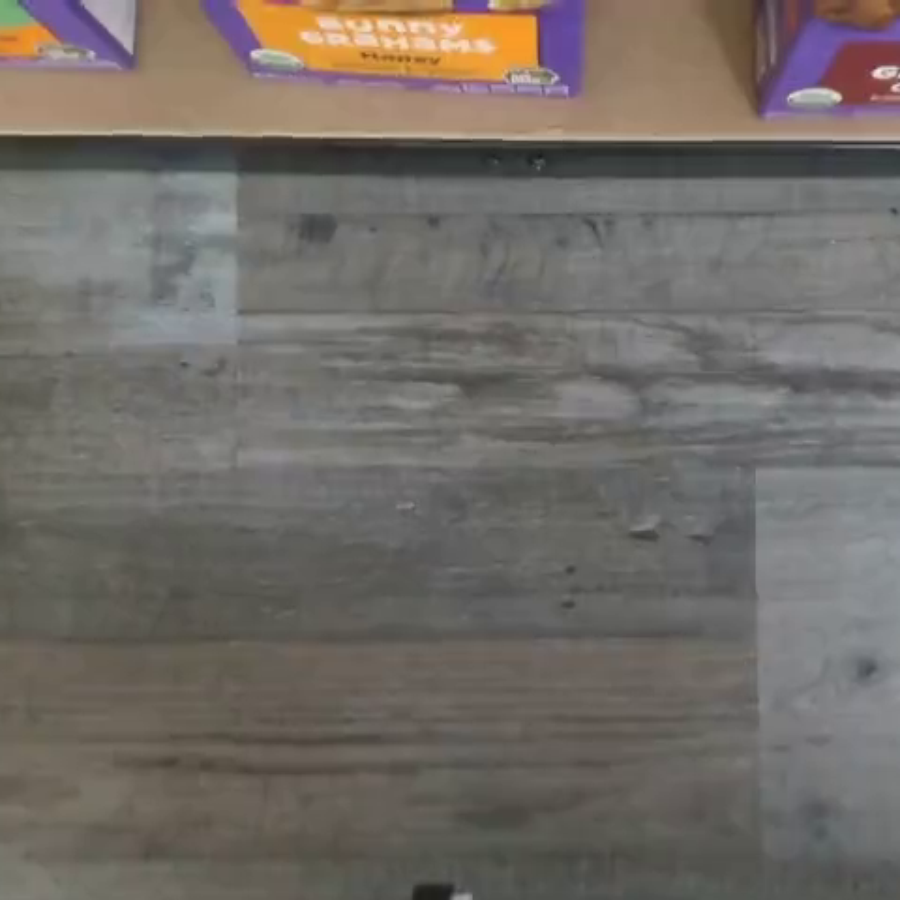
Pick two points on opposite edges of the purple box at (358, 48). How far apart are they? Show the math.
Physical size: about 13.6 cm
Edges: (235, 48), (582, 48)
Apparent size = 582 - 235 = 347 px
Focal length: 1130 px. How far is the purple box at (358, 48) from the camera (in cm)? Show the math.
Depth = focal length * physical size / apparent size = 1130 * 13.6 / 347 = 44.3 cm
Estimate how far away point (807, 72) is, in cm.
42.0
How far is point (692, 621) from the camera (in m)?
0.536
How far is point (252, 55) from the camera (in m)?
0.448
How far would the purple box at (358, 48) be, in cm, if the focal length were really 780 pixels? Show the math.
Depth = focal length * physical size / apparent size = 780 * 13.6 / 347 = 30.6 cm
